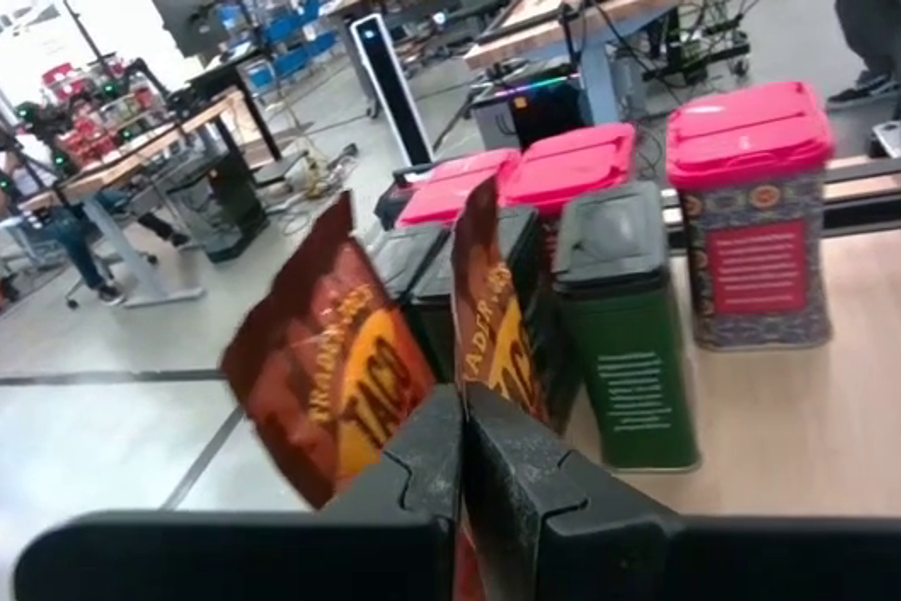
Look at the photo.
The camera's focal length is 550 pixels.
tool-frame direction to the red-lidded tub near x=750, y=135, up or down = up
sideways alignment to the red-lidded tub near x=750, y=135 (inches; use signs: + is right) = +4.0
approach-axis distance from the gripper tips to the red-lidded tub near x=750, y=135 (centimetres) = 9.5
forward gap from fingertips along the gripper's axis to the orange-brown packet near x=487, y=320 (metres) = 0.020
